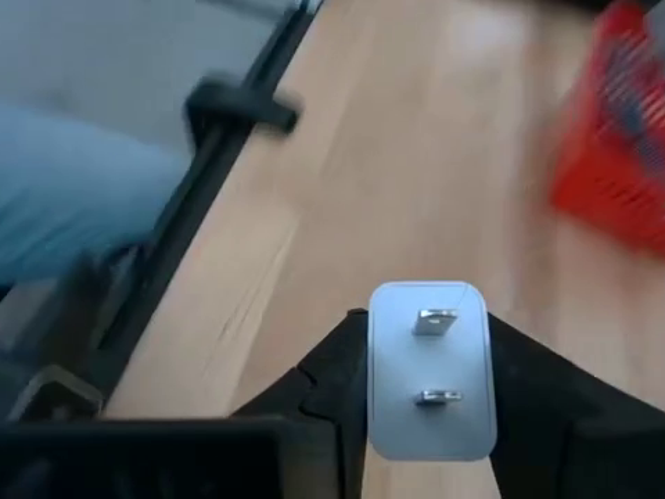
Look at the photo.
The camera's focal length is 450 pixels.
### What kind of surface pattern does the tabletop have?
It has a light brown wood-grain pattern.

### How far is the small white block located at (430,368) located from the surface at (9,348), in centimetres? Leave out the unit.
12.2

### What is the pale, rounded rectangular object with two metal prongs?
It is a plug-in power adapter, like a phone charger.

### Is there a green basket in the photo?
No, there isn't.

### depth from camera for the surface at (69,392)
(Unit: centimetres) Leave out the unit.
14.6

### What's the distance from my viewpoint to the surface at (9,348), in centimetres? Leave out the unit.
13.7

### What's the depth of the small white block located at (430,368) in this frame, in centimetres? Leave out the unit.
8.7

